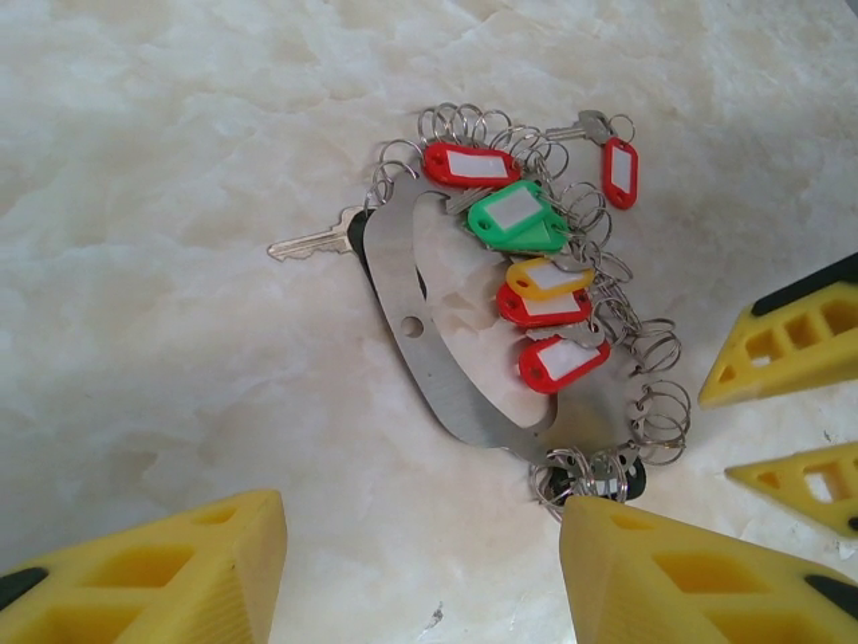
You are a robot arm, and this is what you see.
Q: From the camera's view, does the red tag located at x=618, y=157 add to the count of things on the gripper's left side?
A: No
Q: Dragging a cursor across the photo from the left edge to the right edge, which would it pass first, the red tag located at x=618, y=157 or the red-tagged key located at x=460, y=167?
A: The red-tagged key
